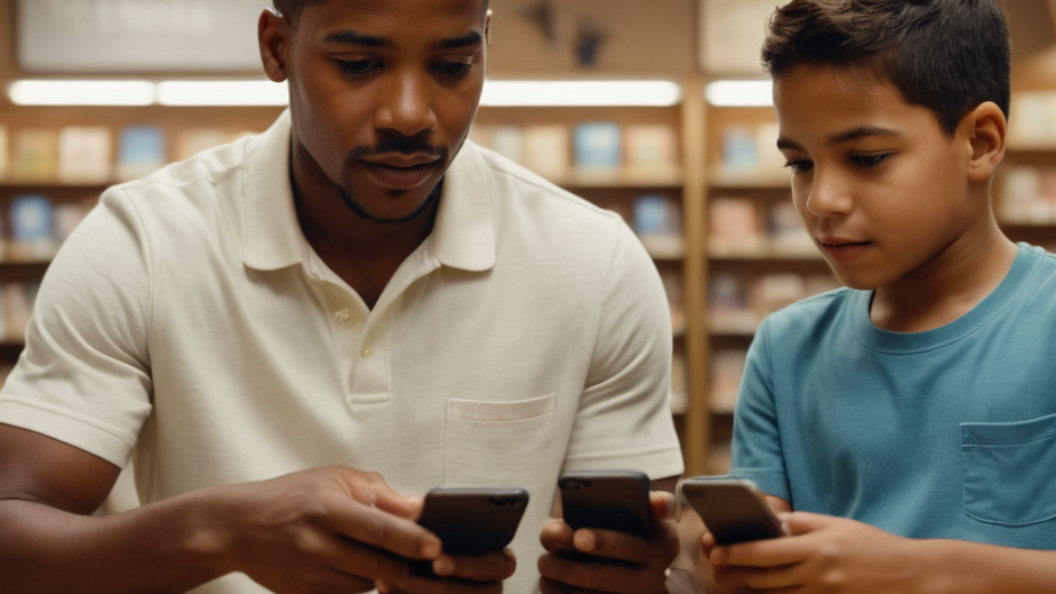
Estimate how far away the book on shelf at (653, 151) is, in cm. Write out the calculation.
Edge pixels: (625, 150), (677, 150)
True size ≈ 27.6 cm
Size in the image = 677 - 625 = 52 px
Focal length ≈ 1110 px
Depth = focal length · true size / size in the image = 1110 · 27.6 / 52 = 589.2 cm
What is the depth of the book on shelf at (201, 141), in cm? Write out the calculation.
Edge pixels: (176, 155), (232, 133)
True size ≈ 32.6 cm
Size in the image = √((232 - 176)² + (155 - 133)²) = 60 px
Depth = focal length · true size / size in the image = 1110 · 32.6 / 60 = 603.1 cm
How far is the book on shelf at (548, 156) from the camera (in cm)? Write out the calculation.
Edge pixels: (553, 124), (553, 181)
True size ≈ 29.4 cm
Size in the image = 181 - 124 = 57 px
Depth = focal length · true size / size in the image = 1110 · 29.4 / 57 = 572.5 cm
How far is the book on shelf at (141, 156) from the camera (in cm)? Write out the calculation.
Edge pixels: (141, 125), (141, 177)
True size ≈ 27.2 cm
Size in the image = 177 - 125 = 52 px
Depth = focal length · true size / size in the image = 1110 · 27.2 / 52 = 580.6 cm
